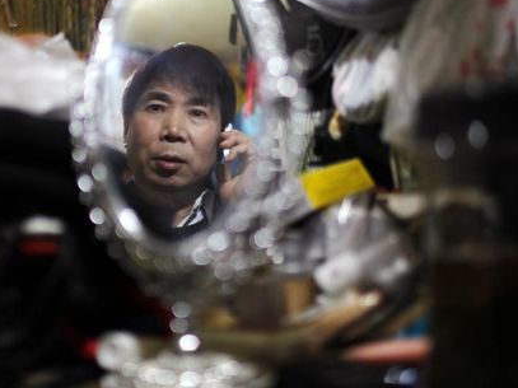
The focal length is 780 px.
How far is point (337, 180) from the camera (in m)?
1.053
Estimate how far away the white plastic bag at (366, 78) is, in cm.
106.1
